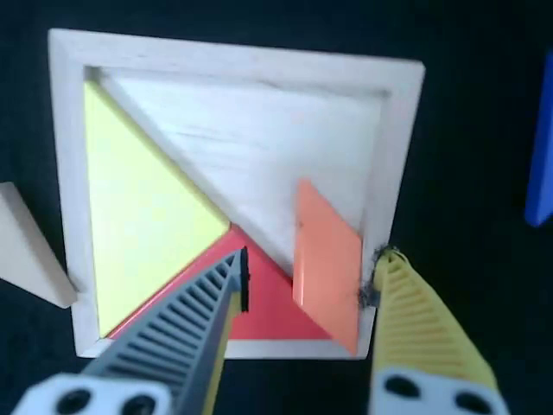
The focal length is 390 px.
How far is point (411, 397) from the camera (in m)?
0.072
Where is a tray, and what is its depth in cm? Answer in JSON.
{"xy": [243, 60], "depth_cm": 12.7}
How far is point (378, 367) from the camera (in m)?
0.082
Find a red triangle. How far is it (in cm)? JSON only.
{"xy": [276, 312], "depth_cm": 15.4}
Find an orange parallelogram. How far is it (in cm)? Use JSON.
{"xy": [328, 260], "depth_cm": 14.9}
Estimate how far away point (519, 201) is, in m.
0.149
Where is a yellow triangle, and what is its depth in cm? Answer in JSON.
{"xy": [139, 199], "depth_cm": 13.8}
